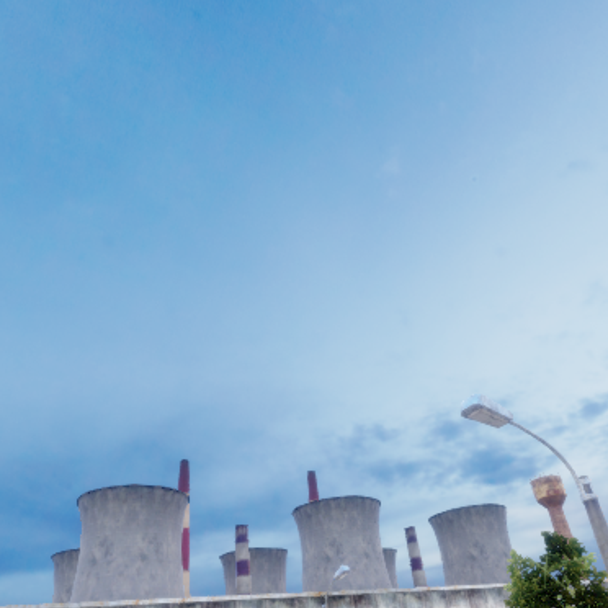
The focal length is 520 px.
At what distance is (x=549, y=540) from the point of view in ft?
48.9

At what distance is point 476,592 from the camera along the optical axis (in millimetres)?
32694

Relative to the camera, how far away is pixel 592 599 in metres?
13.7

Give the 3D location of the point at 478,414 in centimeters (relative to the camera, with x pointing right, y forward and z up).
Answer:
(301, 884, -202)

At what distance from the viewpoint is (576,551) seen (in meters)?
14.6

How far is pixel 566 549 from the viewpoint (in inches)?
567

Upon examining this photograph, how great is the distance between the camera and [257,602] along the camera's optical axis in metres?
26.1

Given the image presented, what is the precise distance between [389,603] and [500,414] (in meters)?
26.4

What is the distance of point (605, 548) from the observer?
838 centimetres

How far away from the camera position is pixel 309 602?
89.8 feet

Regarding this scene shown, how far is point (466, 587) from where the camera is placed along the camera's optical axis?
3208 cm

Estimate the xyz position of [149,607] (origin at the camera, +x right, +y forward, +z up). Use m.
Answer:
(-7.59, 23.75, -15.10)

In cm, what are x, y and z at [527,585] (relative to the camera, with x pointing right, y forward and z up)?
(673, 1465, -864)
